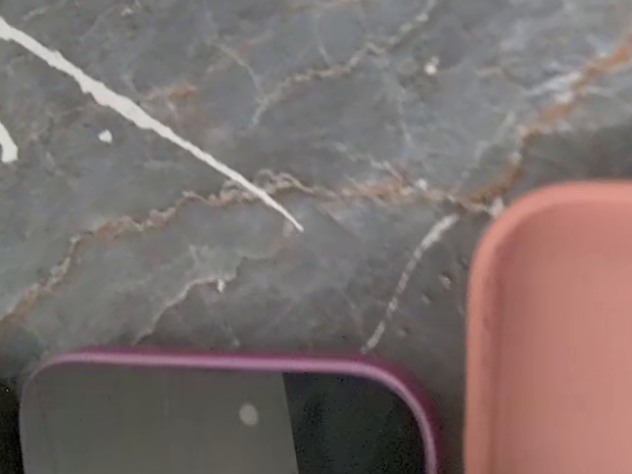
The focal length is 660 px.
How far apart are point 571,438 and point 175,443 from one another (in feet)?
0.213

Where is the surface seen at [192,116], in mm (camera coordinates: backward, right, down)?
(-113, -19, -18)

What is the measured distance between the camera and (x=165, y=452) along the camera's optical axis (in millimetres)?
113

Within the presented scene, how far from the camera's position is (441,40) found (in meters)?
0.098

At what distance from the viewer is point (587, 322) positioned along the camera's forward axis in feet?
0.293

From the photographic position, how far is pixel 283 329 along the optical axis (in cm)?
10.9

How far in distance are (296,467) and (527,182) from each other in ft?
0.182

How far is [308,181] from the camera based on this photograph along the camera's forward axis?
0.349 ft

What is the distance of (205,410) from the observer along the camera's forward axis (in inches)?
4.35

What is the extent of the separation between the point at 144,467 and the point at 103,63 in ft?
0.211

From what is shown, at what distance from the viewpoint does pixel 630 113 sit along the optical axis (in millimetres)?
89

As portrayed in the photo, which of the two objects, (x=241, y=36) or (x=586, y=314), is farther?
(x=241, y=36)

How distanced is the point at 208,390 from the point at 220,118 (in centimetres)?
4.1

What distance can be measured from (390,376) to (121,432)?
0.050 metres

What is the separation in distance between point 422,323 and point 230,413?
0.035 meters

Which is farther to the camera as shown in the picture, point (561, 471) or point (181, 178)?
point (181, 178)

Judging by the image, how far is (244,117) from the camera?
11.0 cm

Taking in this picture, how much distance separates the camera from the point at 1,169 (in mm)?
128

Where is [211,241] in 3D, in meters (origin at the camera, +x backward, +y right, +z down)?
(-0.113, -0.017, 0.001)

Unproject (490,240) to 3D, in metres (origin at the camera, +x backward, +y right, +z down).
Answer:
(-0.090, 0.025, 0.001)

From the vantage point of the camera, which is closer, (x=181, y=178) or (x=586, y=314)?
(x=586, y=314)
